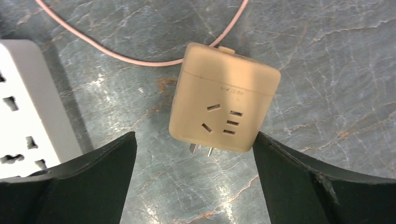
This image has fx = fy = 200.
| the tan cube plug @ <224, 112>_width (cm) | 5.8 |
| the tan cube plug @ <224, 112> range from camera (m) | 0.122 |
